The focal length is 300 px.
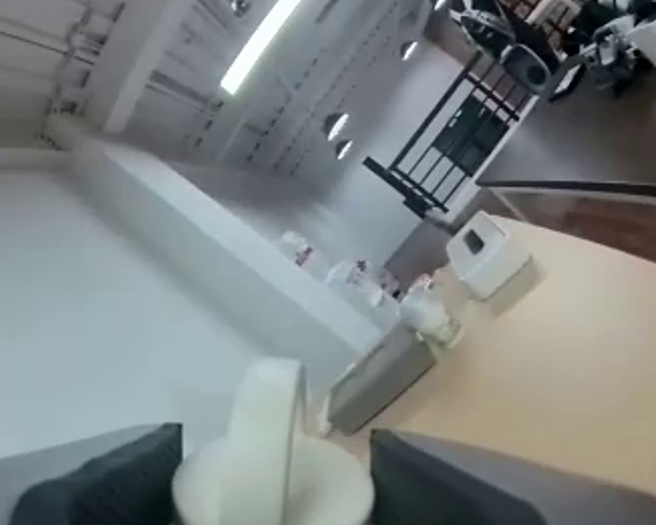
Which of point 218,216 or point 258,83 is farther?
point 258,83

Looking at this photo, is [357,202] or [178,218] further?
[357,202]

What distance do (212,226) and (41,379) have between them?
1.085 meters

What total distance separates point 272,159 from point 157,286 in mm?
3785

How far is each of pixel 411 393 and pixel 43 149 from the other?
1.978 m

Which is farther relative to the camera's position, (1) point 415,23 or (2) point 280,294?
(1) point 415,23

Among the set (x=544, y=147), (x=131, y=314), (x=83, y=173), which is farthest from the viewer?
(x=83, y=173)

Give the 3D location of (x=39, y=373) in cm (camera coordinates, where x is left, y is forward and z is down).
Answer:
(75.6, 55.7, 29.3)

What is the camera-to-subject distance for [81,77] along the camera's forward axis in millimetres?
1380

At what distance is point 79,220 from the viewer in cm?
115.8

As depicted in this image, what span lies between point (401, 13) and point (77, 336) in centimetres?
607.1

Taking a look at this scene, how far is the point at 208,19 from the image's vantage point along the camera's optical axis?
2009 millimetres

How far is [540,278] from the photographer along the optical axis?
1.450ft

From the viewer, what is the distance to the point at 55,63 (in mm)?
1153

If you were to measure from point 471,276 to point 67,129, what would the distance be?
6.952 feet

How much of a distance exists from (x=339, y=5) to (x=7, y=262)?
424.0 cm

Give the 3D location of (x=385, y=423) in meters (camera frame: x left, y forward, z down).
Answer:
(-0.111, 0.513, 0.287)

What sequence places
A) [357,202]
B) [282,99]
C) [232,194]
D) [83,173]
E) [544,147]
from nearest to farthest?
[544,147] → [83,173] → [232,194] → [282,99] → [357,202]

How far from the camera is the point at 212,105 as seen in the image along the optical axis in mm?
2960

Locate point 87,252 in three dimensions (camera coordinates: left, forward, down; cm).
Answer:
(100.8, 104.4, -5.6)

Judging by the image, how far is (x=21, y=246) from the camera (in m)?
0.793

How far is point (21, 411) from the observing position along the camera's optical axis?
0.451 meters

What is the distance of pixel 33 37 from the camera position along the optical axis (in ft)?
3.053
